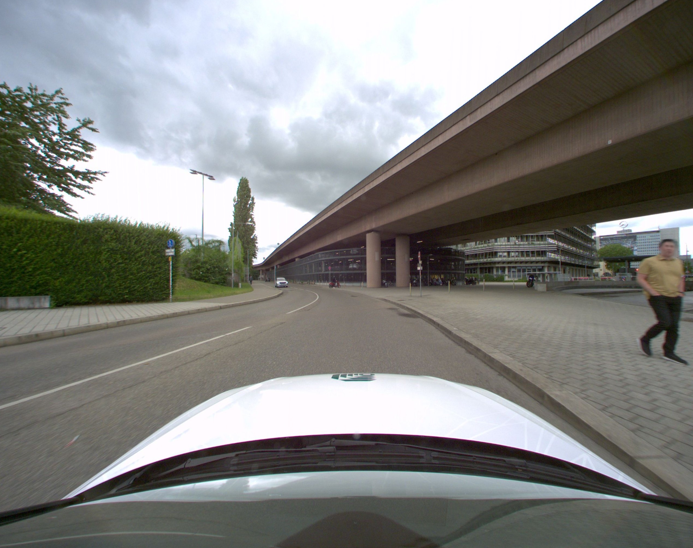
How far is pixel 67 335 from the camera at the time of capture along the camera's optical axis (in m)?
6.95

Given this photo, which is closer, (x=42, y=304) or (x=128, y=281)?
(x=42, y=304)

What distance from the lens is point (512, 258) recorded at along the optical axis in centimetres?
7172

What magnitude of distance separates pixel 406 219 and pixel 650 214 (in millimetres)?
24217

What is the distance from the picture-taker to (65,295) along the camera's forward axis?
11331 millimetres

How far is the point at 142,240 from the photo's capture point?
13.1 meters

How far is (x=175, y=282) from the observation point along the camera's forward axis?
14.4m

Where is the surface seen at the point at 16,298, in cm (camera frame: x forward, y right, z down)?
(1012, -1244, 92)

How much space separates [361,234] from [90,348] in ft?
115

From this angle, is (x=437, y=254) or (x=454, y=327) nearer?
(x=454, y=327)

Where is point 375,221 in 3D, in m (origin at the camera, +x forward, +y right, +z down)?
(34.17, 3.77, -6.67)

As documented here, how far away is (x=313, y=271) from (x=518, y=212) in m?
37.9

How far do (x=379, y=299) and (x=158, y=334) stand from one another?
12979 mm

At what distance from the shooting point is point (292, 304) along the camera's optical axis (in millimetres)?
15508

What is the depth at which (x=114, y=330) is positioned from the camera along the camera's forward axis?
303 inches

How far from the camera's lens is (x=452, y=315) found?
8.90 m

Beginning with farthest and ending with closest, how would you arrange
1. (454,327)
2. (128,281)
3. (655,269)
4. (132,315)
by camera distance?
(128,281) > (132,315) > (454,327) > (655,269)

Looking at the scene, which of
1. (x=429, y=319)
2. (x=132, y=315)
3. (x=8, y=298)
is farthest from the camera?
(x=8, y=298)

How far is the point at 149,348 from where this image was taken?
5.72m

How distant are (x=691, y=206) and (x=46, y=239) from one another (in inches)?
1795

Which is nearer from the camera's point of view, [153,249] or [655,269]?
[655,269]

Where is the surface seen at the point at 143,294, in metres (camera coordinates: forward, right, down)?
(13.32, -10.14, 1.00)

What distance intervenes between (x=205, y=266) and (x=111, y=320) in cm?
2525
